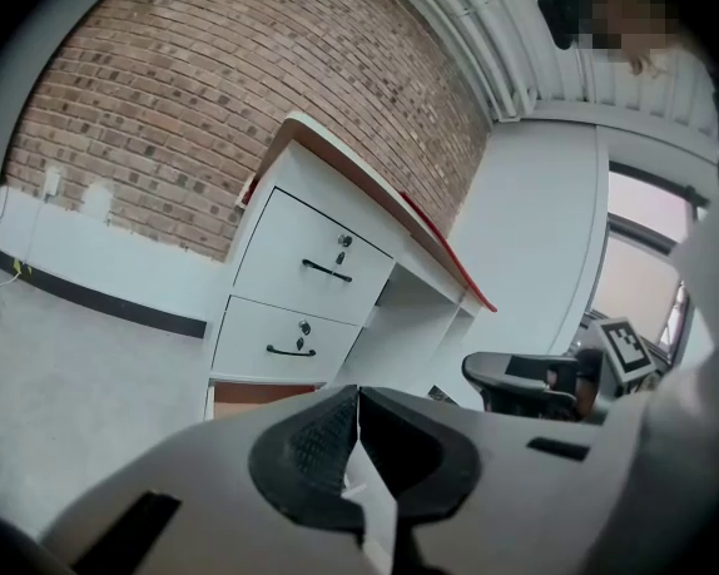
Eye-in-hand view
the drawers @ (287, 342) observed depth	37 cm
the surface at (512, 282) observed depth	107 cm
the surface at (509, 256) observed depth	113 cm
the surface at (398, 296) observed depth	103 cm
the surface at (273, 348) observed depth	34 cm
the surface at (252, 373) observed depth	34 cm
